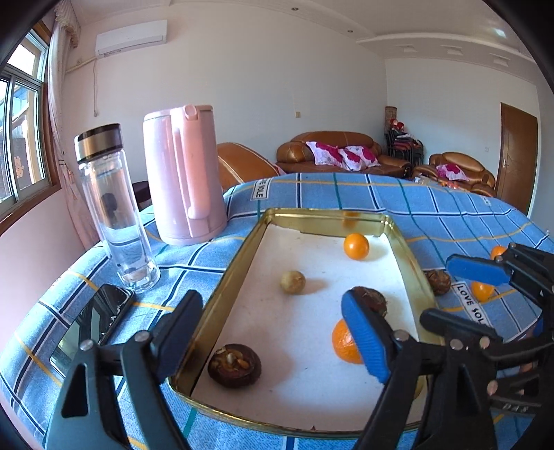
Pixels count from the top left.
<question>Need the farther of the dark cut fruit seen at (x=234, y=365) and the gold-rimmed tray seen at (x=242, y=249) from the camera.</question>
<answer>The gold-rimmed tray.</answer>
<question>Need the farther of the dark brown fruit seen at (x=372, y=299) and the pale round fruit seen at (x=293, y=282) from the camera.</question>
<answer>The pale round fruit.</answer>
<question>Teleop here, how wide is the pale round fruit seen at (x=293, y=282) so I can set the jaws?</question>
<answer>2.8 centimeters.</answer>
